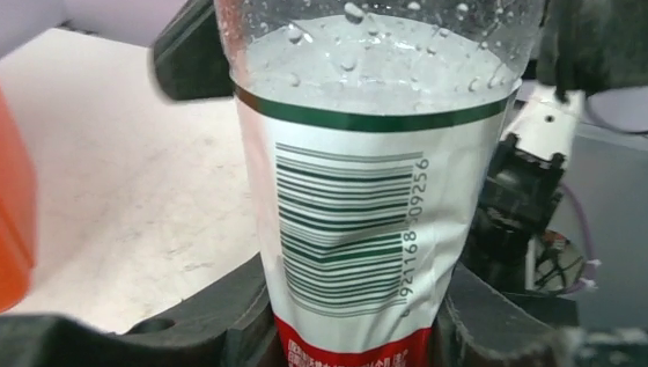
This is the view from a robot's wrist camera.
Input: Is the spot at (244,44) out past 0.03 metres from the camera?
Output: Yes.
